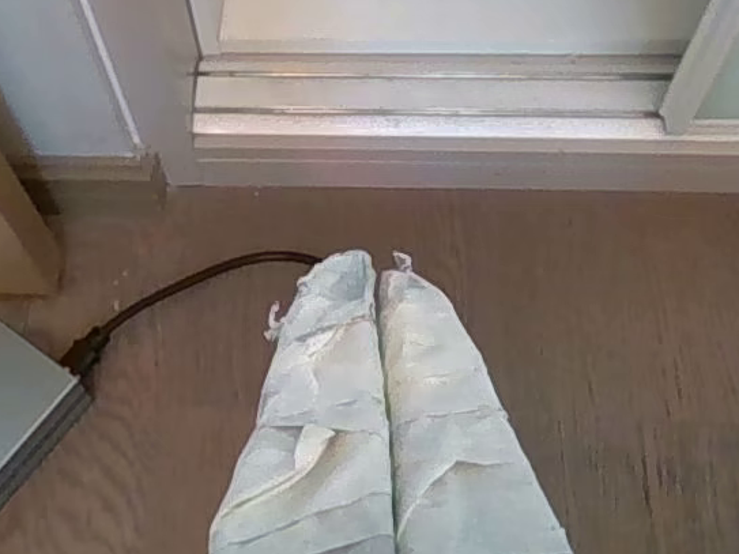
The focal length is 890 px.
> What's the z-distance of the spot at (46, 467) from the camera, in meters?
0.722 meters
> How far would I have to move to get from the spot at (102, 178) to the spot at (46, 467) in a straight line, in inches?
10.3 inches
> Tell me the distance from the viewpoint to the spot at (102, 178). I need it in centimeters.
79.2 centimeters
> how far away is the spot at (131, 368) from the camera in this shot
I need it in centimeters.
76.6 centimeters
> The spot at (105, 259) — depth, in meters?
0.814 meters
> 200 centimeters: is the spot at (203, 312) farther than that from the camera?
no
